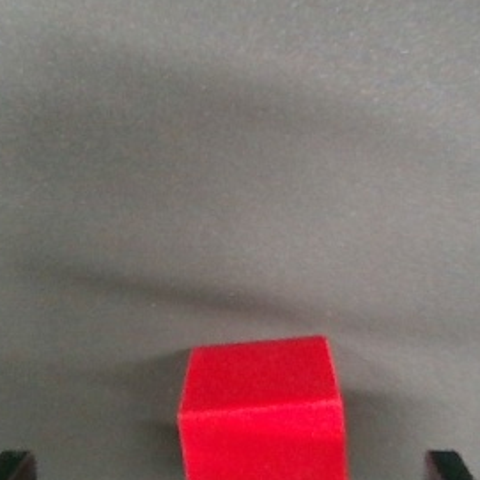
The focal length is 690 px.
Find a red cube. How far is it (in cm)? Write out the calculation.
Position in the image: (263, 406)
Edges: (183, 449), (343, 435)
Size in pixels = √((343 − 183)² + (449 − 435)²) = 161 px
True size ≈ 3.4 cm
Depth = focal length × true size ÷ size in pixels = 690 × 3.4 ÷ 161 = 14.6 cm
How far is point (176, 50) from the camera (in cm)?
16.3
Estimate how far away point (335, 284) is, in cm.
17.7
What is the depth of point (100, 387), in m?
0.181
